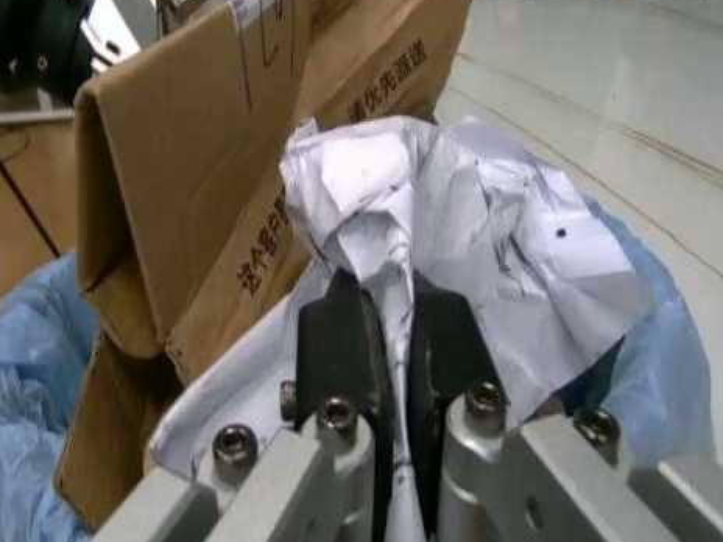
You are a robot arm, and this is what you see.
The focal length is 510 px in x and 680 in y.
Input: Depth to the spot at pixel (x=206, y=148), please. Give it in inches.
Output: 5.6 inches
Input: Which object has the greater depth, the spot at pixel (x=176, y=73) or the spot at pixel (x=21, y=318)?
Output: the spot at pixel (x=21, y=318)
Input: which is nearer, the spot at pixel (x=8, y=217) or the spot at pixel (x=413, y=44)
Output: the spot at pixel (x=413, y=44)
Input: How far does the camera sit from the spot at pixel (x=435, y=198) in inches?
Output: 5.7 inches
Input: I want to know how far the spot at pixel (x=139, y=321) is from the camera. Give it in inches.
Output: 5.2 inches
